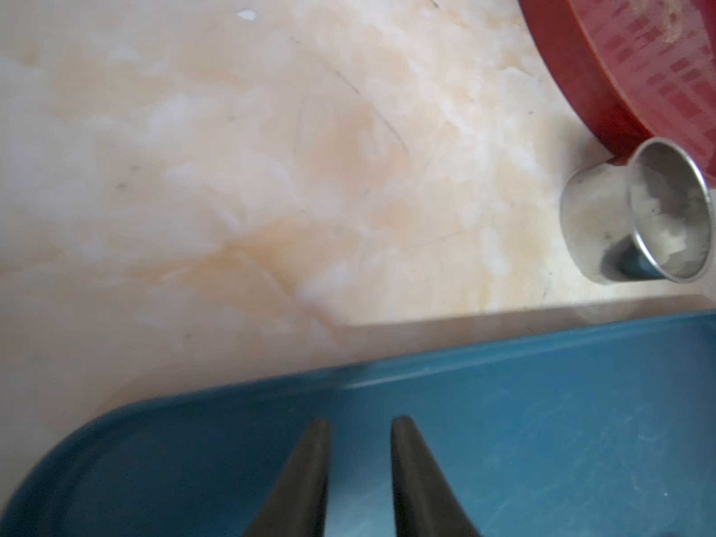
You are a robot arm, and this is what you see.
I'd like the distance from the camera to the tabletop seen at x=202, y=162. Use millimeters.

about 112 mm

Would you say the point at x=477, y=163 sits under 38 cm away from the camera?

yes

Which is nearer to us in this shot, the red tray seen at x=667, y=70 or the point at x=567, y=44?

the point at x=567, y=44

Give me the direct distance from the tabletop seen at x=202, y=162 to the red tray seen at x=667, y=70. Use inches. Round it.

about 13 in

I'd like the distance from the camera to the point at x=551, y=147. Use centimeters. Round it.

about 18 cm

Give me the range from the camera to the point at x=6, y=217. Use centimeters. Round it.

about 9 cm

